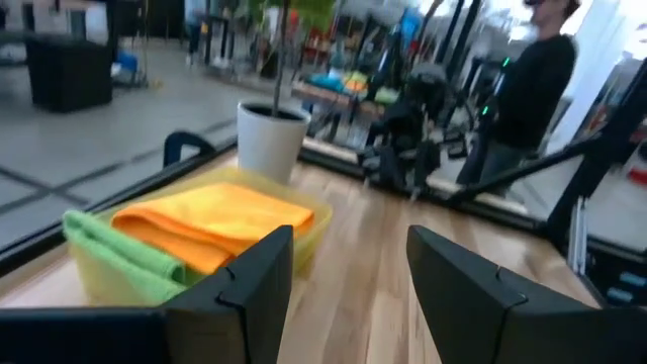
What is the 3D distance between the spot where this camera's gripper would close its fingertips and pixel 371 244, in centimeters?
43.0

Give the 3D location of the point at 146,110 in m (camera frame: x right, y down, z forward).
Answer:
(-1.854, -0.767, 3.356)

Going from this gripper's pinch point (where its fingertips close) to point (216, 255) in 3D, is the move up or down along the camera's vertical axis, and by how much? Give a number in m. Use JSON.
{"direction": "down", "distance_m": 0.045}

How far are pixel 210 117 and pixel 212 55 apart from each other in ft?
5.808

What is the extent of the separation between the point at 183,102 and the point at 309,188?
370.3 centimetres

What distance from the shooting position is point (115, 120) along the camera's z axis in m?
2.986

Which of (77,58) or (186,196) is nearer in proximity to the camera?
(186,196)

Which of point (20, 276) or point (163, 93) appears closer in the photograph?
point (20, 276)

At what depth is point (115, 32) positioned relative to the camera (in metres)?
3.727

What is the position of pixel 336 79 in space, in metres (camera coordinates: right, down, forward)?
(0.062, -0.644, 1.997)

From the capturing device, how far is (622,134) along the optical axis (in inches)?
23.04

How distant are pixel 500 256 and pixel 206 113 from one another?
3.595 metres

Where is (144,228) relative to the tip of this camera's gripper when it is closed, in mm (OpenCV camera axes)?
(-183, 22, 200)

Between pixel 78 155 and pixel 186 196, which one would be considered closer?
pixel 186 196

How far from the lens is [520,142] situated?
1624 mm

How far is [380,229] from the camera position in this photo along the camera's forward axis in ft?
1.898

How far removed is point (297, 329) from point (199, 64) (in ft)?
17.573

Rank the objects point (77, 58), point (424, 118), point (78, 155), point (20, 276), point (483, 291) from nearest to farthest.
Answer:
point (483, 291) → point (20, 276) → point (424, 118) → point (78, 155) → point (77, 58)

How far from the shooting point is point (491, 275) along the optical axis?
0.231 ft

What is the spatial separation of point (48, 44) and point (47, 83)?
33.1cm

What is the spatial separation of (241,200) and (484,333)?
0.385 m

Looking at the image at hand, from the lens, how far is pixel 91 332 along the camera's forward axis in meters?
0.034

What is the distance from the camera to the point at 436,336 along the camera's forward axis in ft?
0.282

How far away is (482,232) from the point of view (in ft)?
2.176

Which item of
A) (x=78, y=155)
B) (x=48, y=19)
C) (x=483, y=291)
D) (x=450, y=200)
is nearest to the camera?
(x=483, y=291)

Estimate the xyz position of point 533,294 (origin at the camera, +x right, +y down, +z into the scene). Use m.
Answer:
(0.040, 0.021, 0.062)

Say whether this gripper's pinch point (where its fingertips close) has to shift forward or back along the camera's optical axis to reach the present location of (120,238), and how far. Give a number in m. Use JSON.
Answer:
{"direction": "forward", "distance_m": 0.163}
